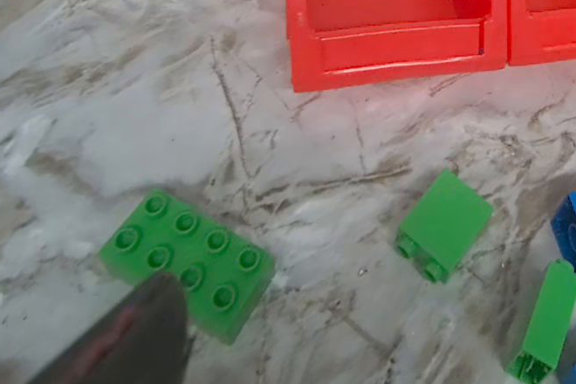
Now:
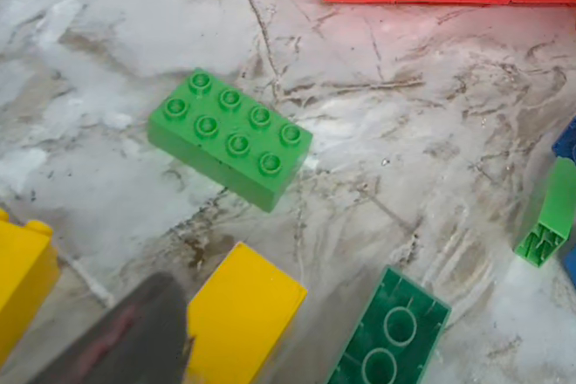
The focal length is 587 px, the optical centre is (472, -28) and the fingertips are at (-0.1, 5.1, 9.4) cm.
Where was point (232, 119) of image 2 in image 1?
[185, 247]
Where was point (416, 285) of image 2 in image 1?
out of view
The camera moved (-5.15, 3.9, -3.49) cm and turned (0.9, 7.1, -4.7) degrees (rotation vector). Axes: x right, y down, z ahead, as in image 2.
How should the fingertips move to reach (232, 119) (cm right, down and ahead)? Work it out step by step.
In image 1: (185, 247)
Lens distortion: small
With the camera's turn undone = (185, 247) rotated by (-0.9, -7.1, 4.7) degrees = (61, 250)
Parallax in x = 61 - 232 = -171 px
Pixels from centre = 61 - 472 = -411 px
Depth = (focal length × move right - pixels from centre × move ahead) / parallax = (587 × (-5.15) - (-411) × (-3.49)) / (-171) = (-3023.05 - 1434.39) / (-171) = -4457.44 / (-171) = 26.1 cm
Right of the camera ≈ -10.6 cm
Down from the camera ≈ 6.0 cm
Offset = (right, down, depth) - fingertips = (-10.6, 6.0, 26.1) - (-0.1, 5.1, 9.4) = (-10.5, 0.9, 16.7) cm
Between the fingers? no
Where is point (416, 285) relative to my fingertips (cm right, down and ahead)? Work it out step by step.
In image 1: out of view, so can't triangulate
Depth by eye ≈ 24.0 cm
Right of the camera ≈ -2.3 cm
Down from the camera ≈ 11.9 cm
Offset = (right, down, depth) - fingertips = (-2.3, 11.9, 24.0) - (-0.1, 5.1, 9.4) = (-2.2, 6.8, 14.6) cm
Between the fingers? no
